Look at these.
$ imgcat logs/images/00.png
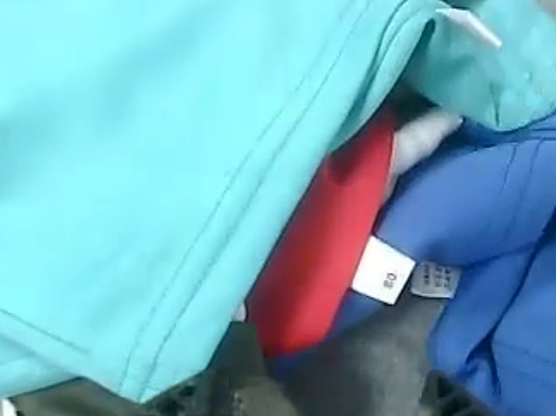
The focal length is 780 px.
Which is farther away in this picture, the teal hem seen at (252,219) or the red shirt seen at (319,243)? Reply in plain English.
It's the red shirt.
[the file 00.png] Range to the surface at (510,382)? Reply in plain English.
Roughly 23.6cm from the viewpoint.
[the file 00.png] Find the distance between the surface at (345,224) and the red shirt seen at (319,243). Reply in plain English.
Around 1.0cm, point to point.
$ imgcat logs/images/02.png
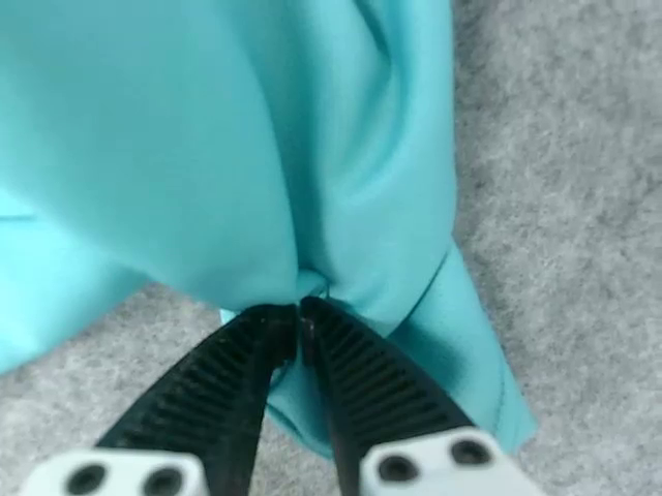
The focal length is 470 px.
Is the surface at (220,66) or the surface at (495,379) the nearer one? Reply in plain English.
The closer one is the surface at (220,66).
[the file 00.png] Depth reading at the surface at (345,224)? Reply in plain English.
Approximately 23.4cm.
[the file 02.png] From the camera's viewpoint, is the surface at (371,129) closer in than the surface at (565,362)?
Yep.
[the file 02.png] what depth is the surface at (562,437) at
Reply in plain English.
Somewhere near 13.3cm.
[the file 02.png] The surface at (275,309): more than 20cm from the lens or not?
Nope.
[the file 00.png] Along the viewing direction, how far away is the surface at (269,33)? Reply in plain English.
22.6cm from the camera.
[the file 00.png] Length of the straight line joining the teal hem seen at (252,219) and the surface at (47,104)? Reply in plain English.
About 7.5cm.
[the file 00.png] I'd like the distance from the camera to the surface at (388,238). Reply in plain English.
That's 23.5cm.
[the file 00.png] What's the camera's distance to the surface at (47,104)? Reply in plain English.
23.2cm from the camera.
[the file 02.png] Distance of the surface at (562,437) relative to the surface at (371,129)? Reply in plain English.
Best guess: 10.2cm.
